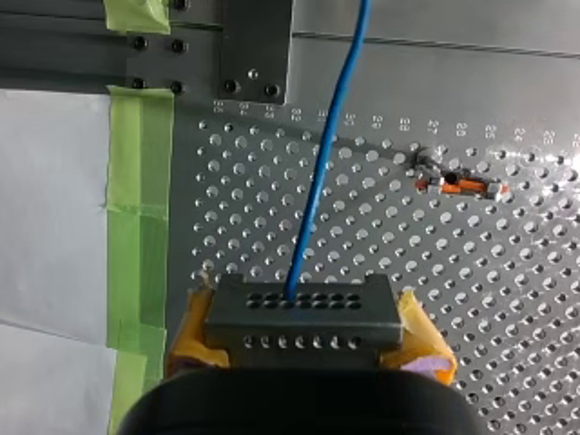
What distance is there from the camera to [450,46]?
386 mm

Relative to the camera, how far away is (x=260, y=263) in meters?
0.43

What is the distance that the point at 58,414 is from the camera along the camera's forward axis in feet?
1.61

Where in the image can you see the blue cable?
(321, 171)

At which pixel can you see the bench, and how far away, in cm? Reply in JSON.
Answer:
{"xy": [544, 299], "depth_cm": 40.6}

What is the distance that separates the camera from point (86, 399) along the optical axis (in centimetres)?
48.0

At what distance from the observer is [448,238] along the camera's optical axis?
0.41 meters

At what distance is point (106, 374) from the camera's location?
47.1cm

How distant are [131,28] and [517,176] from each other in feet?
1.00

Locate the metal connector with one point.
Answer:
(303, 309)

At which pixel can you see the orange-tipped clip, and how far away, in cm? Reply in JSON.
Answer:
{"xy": [457, 187], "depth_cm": 24.6}

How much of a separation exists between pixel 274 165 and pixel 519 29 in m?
0.20

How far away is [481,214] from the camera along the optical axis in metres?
0.40

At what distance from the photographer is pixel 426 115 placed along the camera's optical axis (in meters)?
0.40

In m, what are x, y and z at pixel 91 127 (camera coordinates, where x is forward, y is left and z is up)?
(0.433, 0.156, 0.070)

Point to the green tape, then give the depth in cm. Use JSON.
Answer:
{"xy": [135, 225], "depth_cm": 44.2}

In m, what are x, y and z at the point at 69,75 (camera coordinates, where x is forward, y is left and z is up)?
(0.436, 0.173, 0.112)

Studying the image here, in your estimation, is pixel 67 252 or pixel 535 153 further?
pixel 67 252

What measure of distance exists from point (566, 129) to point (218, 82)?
25.2 centimetres

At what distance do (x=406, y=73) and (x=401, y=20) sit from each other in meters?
0.04

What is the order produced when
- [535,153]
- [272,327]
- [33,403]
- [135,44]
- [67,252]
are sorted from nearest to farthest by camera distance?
[272,327] < [535,153] < [135,44] < [67,252] < [33,403]

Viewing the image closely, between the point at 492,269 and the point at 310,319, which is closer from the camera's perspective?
the point at 310,319
